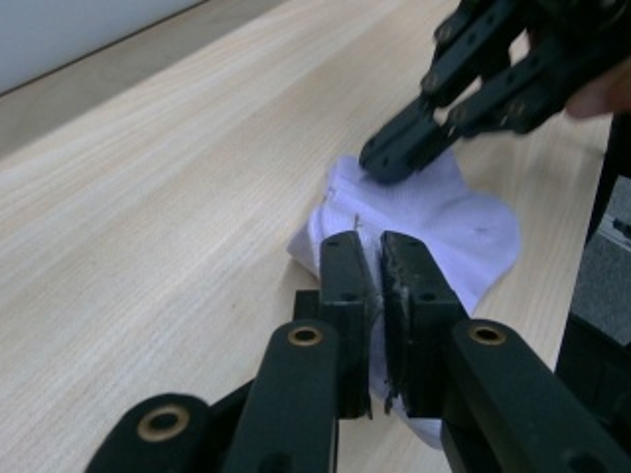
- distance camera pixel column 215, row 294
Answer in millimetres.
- 170 millimetres.
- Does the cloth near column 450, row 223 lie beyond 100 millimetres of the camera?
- Yes.
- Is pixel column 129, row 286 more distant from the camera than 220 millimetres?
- No.
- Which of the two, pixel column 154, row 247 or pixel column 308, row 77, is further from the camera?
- Pixel column 308, row 77.
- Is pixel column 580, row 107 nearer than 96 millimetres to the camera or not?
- No.
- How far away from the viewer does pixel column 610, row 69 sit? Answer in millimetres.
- 160 millimetres.
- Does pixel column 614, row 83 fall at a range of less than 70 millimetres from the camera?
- No.
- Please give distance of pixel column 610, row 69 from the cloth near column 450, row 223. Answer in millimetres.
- 89 millimetres.
